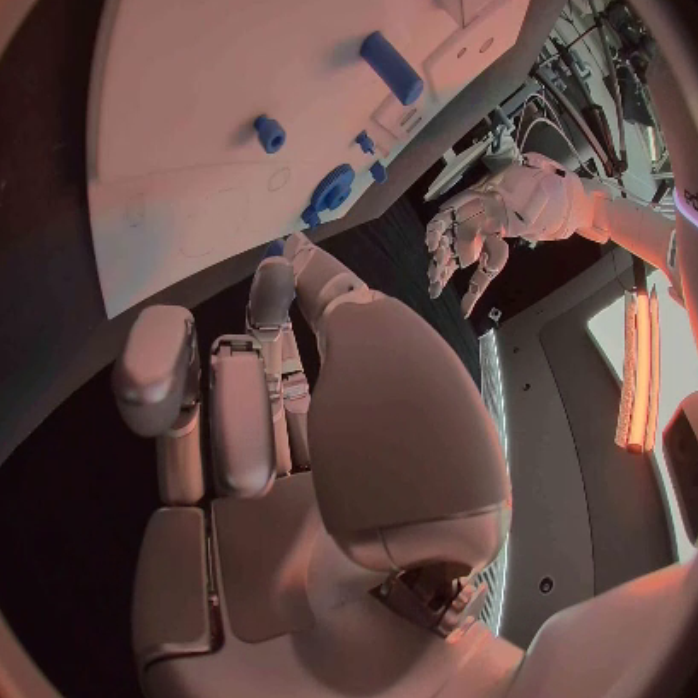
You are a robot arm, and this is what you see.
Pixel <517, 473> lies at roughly 130.6 cm from the camera.
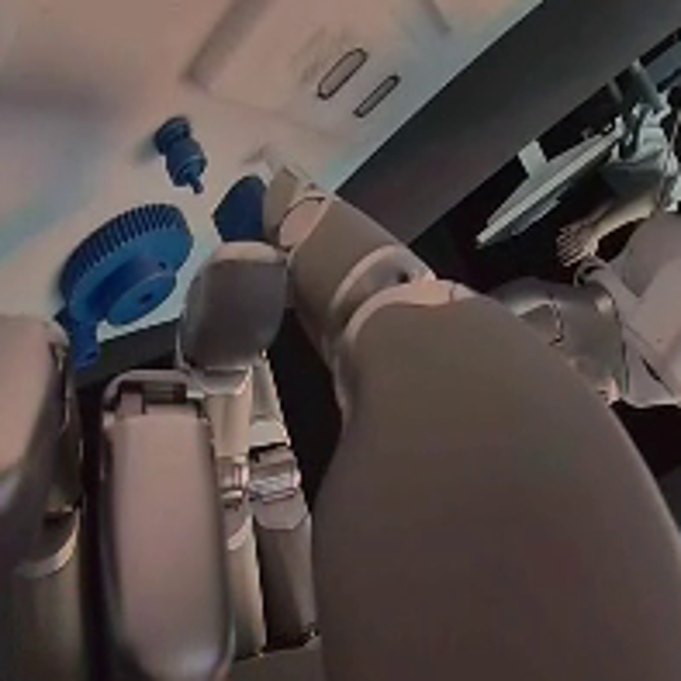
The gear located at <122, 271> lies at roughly 17.5 cm from the camera.
